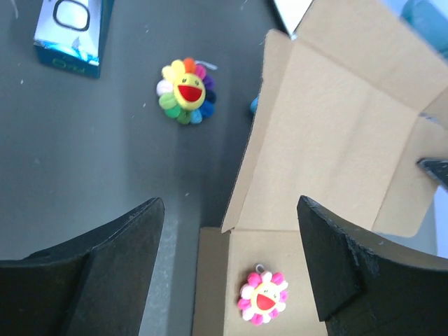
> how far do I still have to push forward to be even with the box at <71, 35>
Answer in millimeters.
Approx. 134 mm
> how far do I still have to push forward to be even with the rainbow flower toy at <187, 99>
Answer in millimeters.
Approx. 168 mm
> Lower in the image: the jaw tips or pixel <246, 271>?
Pixel <246, 271>
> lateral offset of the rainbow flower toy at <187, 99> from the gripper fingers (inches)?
Left 2 in
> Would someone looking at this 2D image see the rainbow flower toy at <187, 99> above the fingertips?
Yes
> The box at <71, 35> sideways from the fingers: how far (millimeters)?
Left 125 mm
